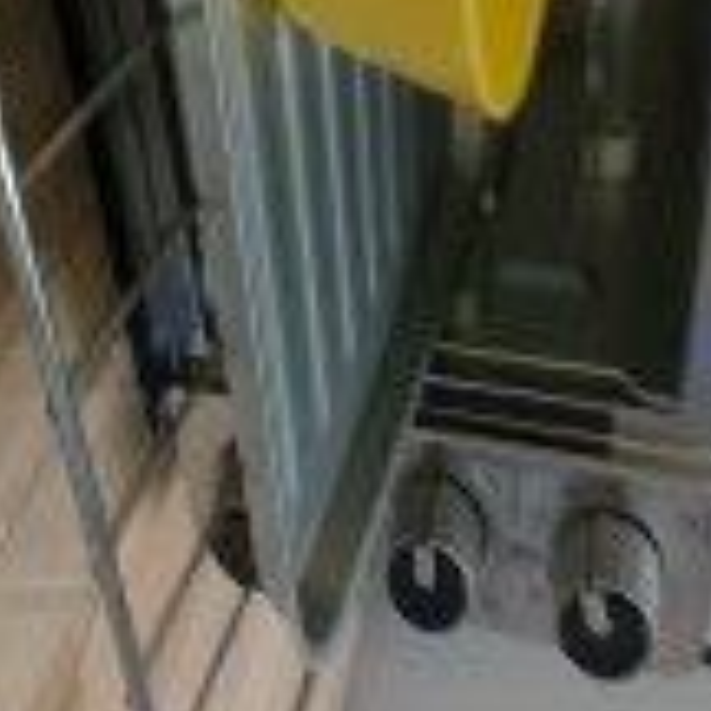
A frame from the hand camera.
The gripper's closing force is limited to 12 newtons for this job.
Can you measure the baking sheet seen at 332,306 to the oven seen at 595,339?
0.113m.
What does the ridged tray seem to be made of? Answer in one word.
Metal
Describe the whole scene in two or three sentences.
A ridged grey tray sits at an angle in front of an open toaster-style oven with two control knobs. A yellow object reaches in from the top edge, and a wire rack is on the left. A wooden surface shows underneath on the left side.
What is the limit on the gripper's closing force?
The closing force is limited to 12 newtons.
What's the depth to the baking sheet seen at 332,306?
0.220m.
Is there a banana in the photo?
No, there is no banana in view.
